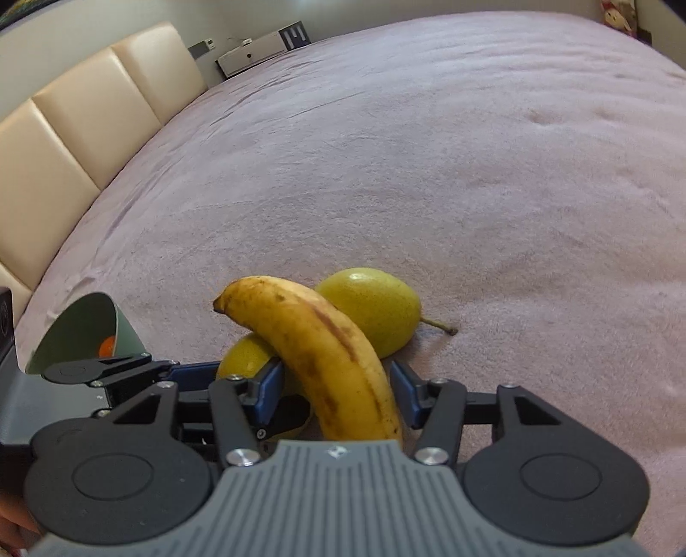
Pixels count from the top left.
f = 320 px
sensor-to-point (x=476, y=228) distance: 22.8 centimetres.
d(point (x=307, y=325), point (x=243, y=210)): 29.4 centimetres.
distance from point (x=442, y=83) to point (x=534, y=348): 45.5 centimetres.
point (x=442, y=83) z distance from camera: 42.4 centimetres.
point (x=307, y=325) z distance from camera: 12.5 centimetres.
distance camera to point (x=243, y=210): 37.6 centimetres.
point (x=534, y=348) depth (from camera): 16.1 centimetres.
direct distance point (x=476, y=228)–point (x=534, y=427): 19.4 centimetres.
